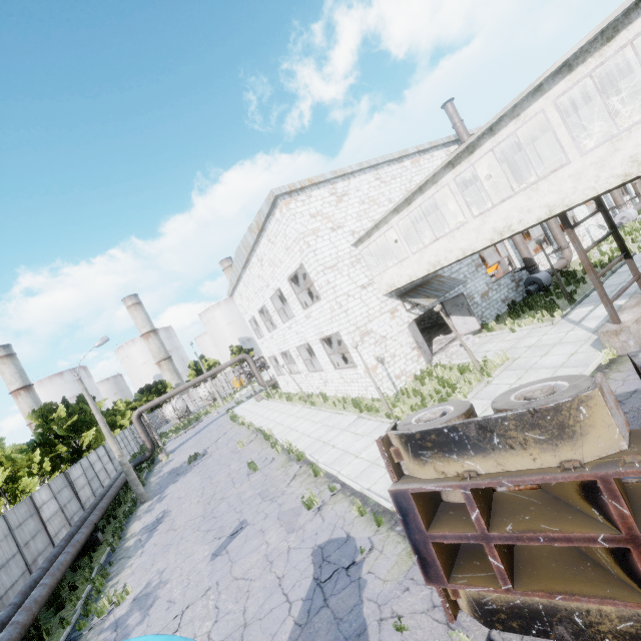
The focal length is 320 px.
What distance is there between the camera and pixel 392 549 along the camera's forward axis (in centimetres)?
675

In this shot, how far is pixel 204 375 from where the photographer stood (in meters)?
32.6

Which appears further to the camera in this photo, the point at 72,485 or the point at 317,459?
the point at 72,485

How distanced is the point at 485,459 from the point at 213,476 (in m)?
17.1

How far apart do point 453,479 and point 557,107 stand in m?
8.91

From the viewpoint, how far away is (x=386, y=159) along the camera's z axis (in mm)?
17953

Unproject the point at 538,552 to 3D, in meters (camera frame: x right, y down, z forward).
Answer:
(2.95, 3.14, 4.34)

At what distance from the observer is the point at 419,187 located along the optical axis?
11852mm

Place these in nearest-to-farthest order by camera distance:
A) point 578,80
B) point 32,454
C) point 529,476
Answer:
point 529,476 → point 578,80 → point 32,454

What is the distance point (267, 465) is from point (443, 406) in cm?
1183

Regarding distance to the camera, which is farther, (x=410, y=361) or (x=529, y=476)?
(x=410, y=361)

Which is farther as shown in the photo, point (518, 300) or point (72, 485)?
point (72, 485)

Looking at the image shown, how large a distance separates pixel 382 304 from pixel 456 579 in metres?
12.8

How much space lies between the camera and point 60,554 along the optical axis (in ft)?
47.5

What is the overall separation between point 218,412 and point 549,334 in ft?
130

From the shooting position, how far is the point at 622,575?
11.5 feet

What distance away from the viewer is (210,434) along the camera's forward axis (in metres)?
30.4

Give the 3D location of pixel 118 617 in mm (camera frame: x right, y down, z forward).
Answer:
(-5918, 8708, 9398)

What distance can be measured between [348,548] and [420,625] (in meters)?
2.56

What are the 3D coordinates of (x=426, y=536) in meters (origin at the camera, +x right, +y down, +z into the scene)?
(1.50, 3.05, 4.54)

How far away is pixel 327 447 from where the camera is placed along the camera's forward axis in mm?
13602

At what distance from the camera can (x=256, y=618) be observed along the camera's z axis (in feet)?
22.4

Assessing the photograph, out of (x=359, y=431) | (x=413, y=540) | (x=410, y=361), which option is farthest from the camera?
(x=410, y=361)
